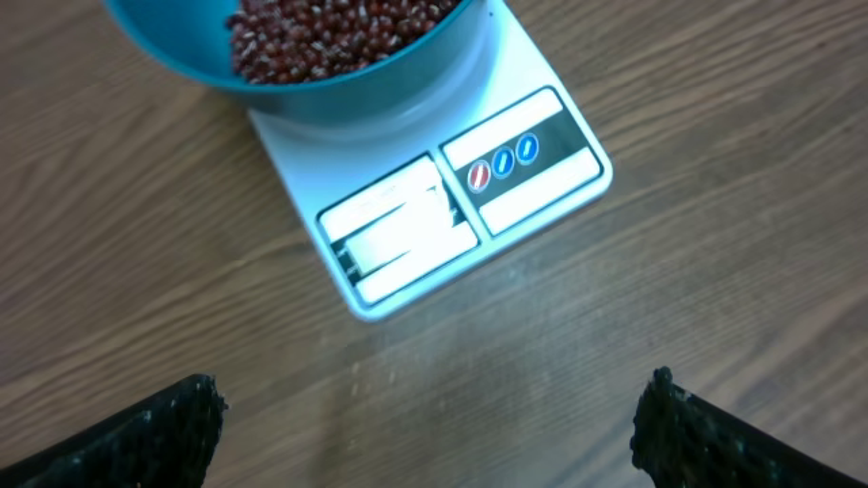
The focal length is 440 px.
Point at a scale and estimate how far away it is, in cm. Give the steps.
Pixel: (423, 187)
Opposite edges: (303, 222), (560, 81)
Size in pixels = √((560 - 303)² + (222 - 81)²) = 293 px
Actual size ≈ 15.2 cm
Distance = focal length × actual size / size in pixels = 440 × 15.2 / 293 = 22.8 cm
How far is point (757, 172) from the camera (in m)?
0.232
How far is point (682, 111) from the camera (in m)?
0.242
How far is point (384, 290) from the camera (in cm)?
22.1
